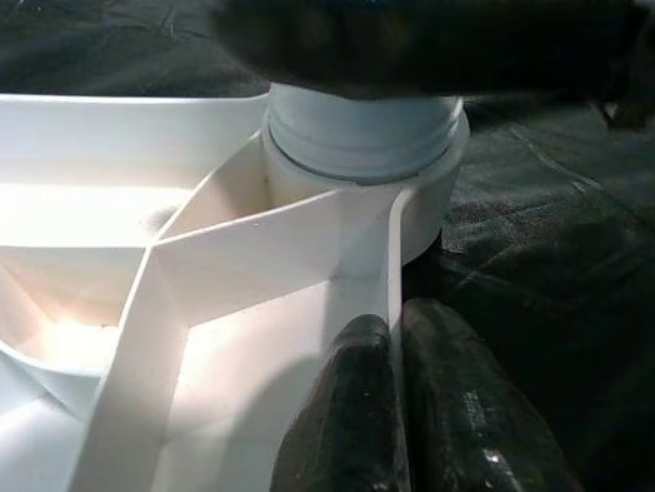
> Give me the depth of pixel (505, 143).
6.6 inches
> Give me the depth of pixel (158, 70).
8.9 inches
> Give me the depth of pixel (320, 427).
2.5 inches
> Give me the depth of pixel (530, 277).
5.3 inches
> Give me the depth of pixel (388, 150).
4.7 inches
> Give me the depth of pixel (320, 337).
5.4 inches
